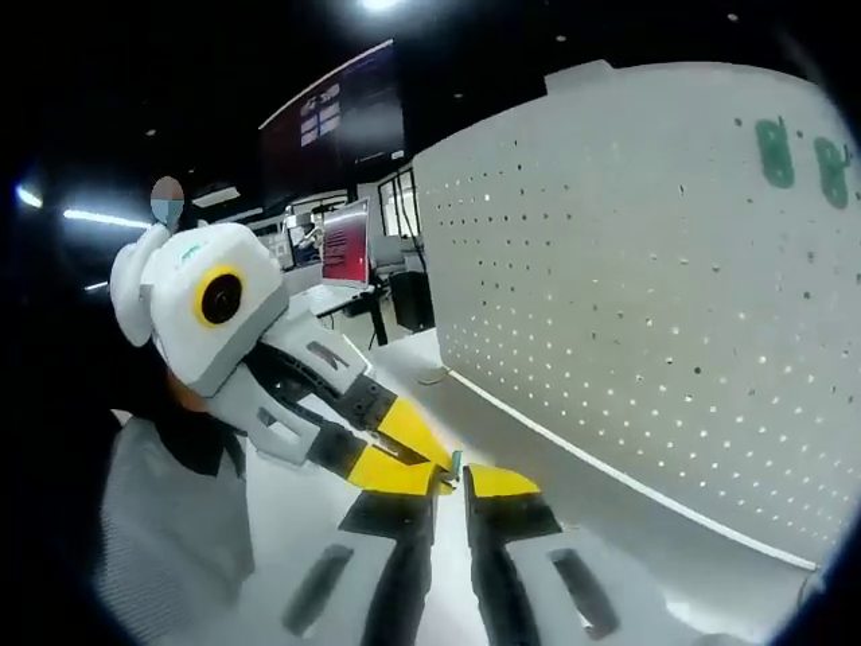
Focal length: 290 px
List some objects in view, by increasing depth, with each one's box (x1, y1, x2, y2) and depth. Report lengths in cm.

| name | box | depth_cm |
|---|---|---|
| large display screen | [260, 42, 404, 206] | 52.6 |
| computer monitor | [322, 198, 369, 288] | 78.4 |

